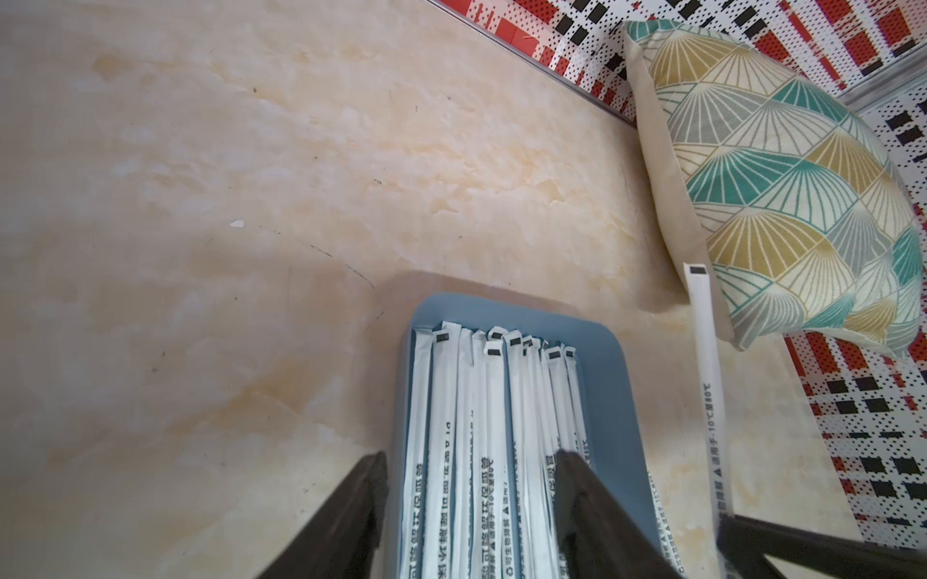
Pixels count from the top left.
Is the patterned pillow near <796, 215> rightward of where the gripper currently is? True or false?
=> true
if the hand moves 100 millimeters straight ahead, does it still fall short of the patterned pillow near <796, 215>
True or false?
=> true
